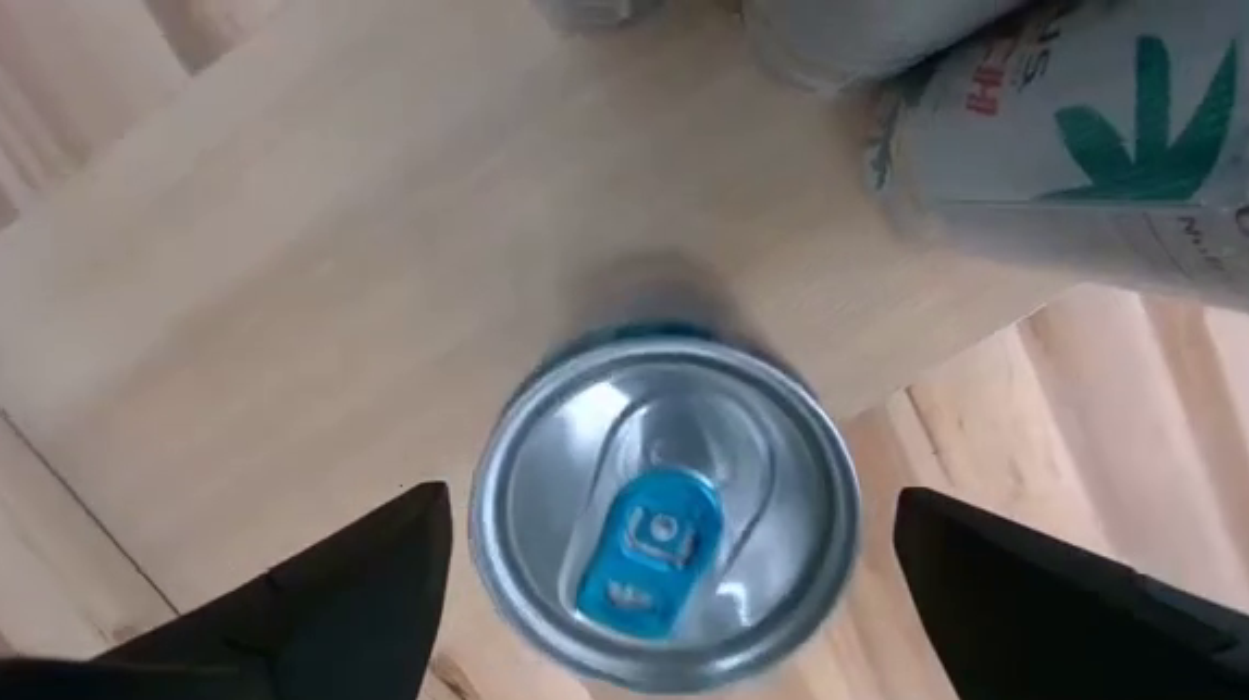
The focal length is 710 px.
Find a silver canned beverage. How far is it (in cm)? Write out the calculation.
Pixel: (666, 490)
Endpoints: (494, 431), (838, 590)
Apparent size = √((838 − 494)² + (590 − 431)²) = 379 px
Actual size ≈ 5.3 cm
Distance from the camera = focal length × actual size ÷ apparent size = 710 × 5.3 ÷ 379 = 9.9 cm
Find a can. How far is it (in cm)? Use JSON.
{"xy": [1093, 148], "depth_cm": 9.5}
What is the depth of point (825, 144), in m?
0.21
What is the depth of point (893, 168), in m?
0.18
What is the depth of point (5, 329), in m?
0.23
